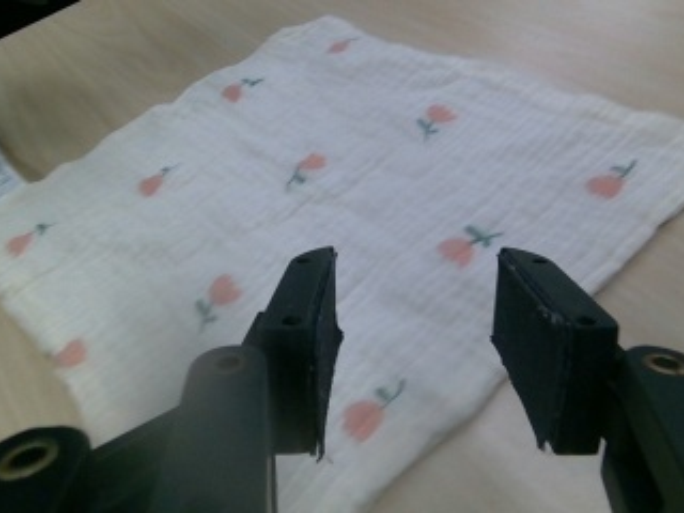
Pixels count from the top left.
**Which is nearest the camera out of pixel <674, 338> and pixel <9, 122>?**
Pixel <674, 338>

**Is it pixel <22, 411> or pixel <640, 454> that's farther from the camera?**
Pixel <22, 411>

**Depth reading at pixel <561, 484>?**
5.8 inches

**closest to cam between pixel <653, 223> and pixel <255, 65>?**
Pixel <653, 223>

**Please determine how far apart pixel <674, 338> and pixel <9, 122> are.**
17.0 inches

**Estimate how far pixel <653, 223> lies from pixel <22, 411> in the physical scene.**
11.2 inches

